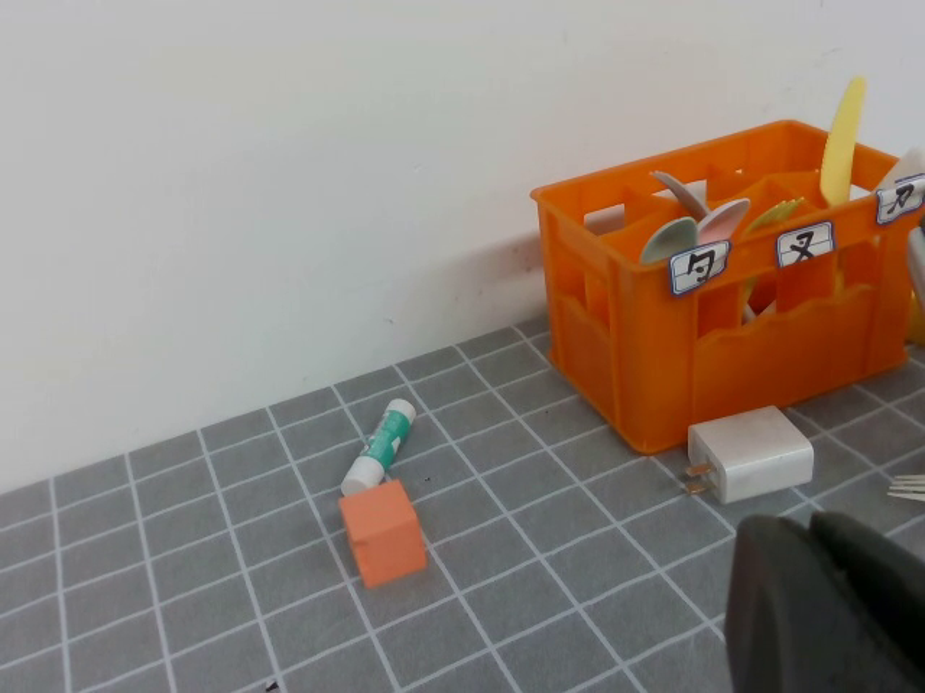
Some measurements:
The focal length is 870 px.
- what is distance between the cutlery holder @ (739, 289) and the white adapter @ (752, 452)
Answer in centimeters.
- Estimated: 9.5 cm.
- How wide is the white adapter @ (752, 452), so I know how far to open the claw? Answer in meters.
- About 0.066 m.
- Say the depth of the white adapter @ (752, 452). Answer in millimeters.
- Around 487 mm.
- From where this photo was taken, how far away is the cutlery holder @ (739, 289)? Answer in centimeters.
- The camera is 51.0 cm from the cutlery holder @ (739, 289).
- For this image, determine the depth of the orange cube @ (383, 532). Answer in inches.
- About 18.1 in.
